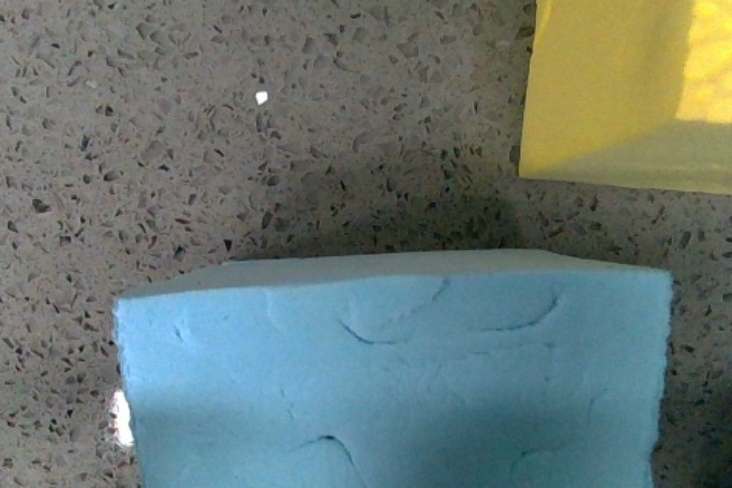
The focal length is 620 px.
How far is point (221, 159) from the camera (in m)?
0.12
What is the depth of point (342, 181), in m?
0.12
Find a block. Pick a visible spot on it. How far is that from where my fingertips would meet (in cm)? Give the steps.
Where the fingertips would meet: pixel (361, 451), depth ≈ 10.0 cm
Block: pixel (393, 445), depth ≈ 6.8 cm
Forward = object depth - fingertip depth = 6.8 - 10.0 = -3.2 cm
Right of the fingertips ≈ 0.1 cm
Down from the fingertips ≈ -0.8 cm
Straight-line distance = √(forward² + right² + down²) = √((-3.2)² + 0.1² + (-0.8)²) = 3.3 cm
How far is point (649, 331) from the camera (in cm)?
6.5
